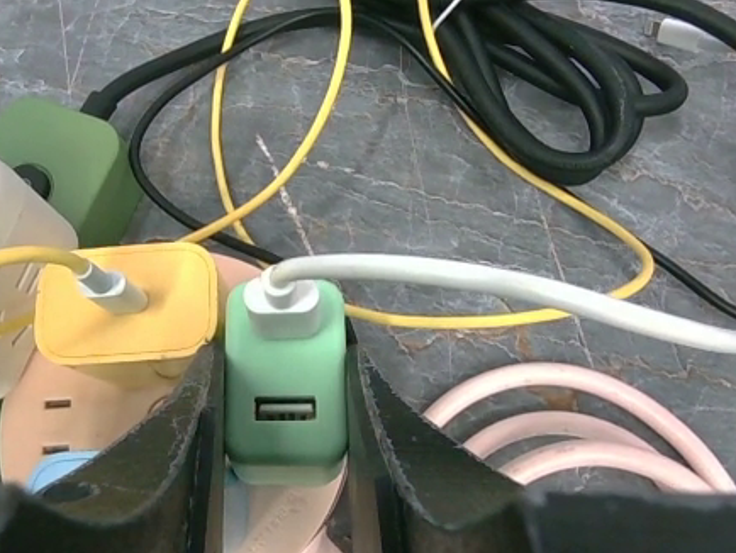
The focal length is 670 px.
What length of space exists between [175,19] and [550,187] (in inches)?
5.90

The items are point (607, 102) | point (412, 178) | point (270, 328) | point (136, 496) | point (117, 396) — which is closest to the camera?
point (136, 496)

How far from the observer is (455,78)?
0.228 metres

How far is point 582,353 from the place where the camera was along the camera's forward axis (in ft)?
0.716

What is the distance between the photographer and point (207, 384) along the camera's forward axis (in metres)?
0.117

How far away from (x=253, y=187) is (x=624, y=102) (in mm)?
120

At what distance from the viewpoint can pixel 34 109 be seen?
0.200 metres

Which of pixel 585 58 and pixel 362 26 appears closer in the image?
pixel 585 58

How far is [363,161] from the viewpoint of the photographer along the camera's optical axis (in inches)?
9.12

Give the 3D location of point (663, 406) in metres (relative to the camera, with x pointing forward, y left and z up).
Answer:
(0.215, -0.091, -0.040)

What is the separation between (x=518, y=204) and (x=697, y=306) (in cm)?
6.5

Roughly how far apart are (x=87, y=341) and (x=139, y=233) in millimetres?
87

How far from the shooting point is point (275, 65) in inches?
9.45

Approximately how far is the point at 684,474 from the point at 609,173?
99 mm

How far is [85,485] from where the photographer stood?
2.91 inches

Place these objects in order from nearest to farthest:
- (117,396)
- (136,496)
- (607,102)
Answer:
(136,496) < (117,396) < (607,102)

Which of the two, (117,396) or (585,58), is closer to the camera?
(117,396)

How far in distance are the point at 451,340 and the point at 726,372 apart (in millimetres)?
86

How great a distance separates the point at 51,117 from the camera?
0.199m

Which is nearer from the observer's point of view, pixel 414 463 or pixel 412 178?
pixel 414 463

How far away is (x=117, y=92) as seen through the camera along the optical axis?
219 millimetres

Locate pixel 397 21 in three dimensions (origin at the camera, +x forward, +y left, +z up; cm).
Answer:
(23.6, -1.0, 9.1)

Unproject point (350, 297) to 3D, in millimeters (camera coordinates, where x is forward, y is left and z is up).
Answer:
(219, 6, -7)
